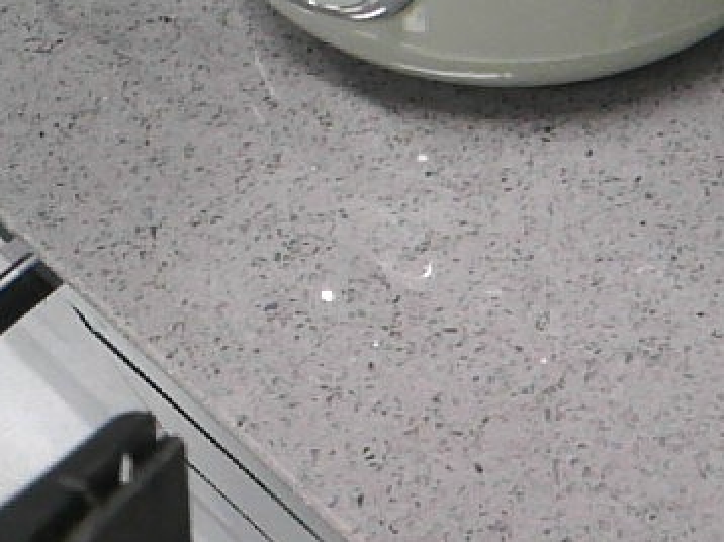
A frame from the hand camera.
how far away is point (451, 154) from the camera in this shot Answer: 35.3 cm
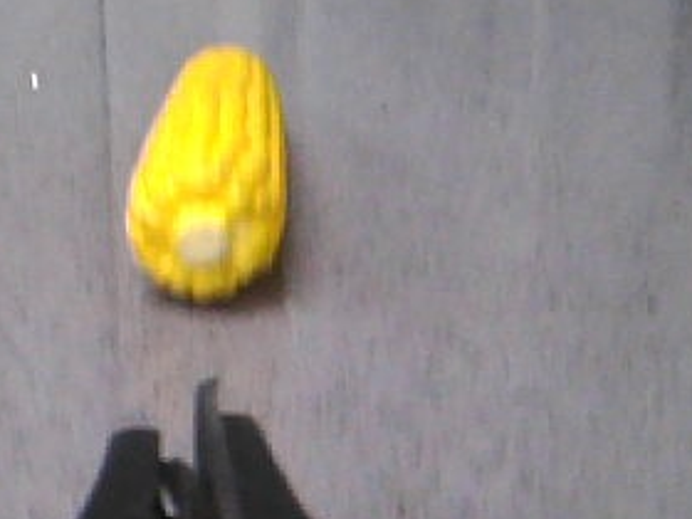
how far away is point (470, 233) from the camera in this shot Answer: 43.9 cm
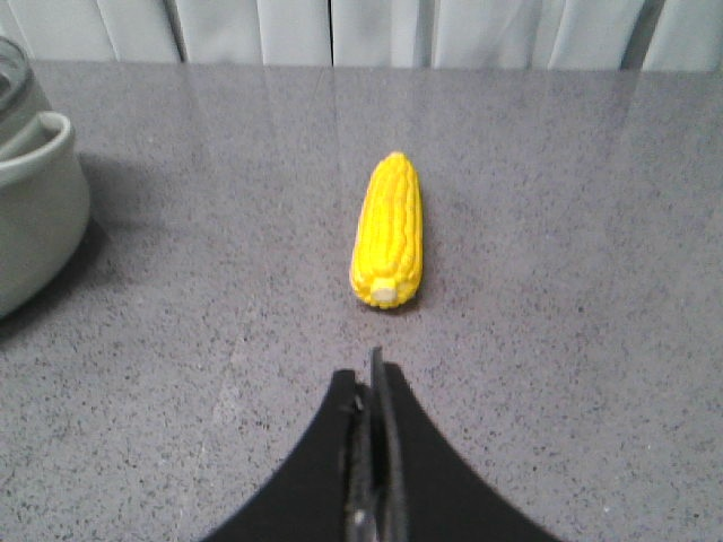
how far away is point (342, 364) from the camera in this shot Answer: 36.5 cm
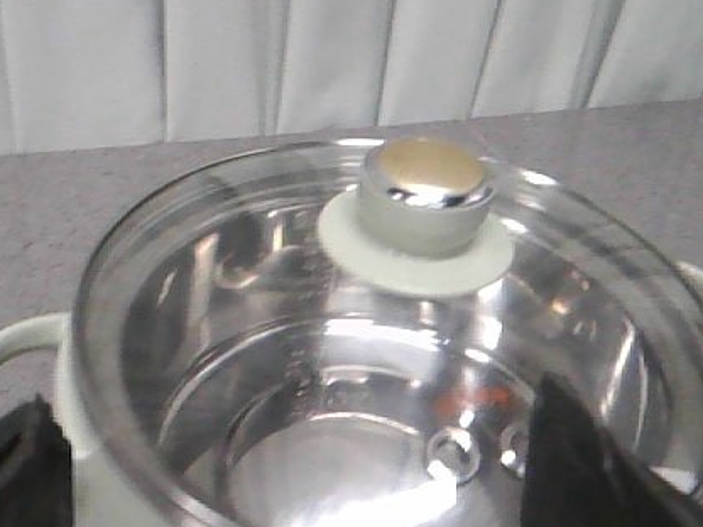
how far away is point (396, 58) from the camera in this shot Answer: 70.8 cm
